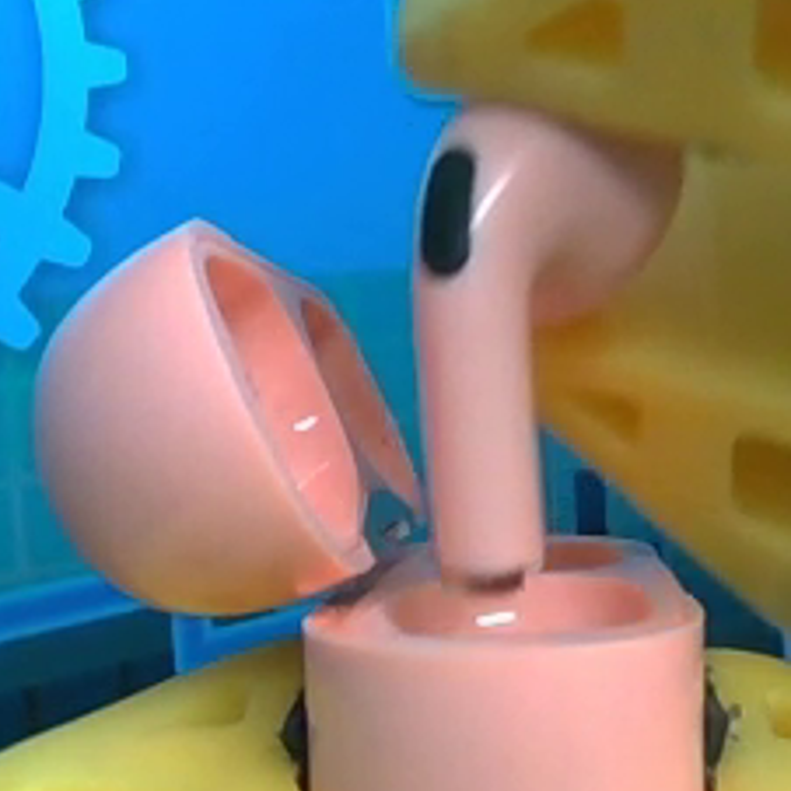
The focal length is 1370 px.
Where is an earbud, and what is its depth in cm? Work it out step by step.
Position in the image: (540, 208)
Edges: (434, 542), (573, 126)
Size in pixels = sqrt((573 - 434)^2 + (542 - 126)^2) = 439 px
Physical size: about 2.4 cm
Distance from the camera = focal length * physical size / size in pixels = 1370 * 2.4 / 439 = 7.5 cm
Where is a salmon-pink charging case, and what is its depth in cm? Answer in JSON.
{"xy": [222, 442], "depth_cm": 7.3}
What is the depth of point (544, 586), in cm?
7.3
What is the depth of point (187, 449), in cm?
7.3
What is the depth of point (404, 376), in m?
0.61
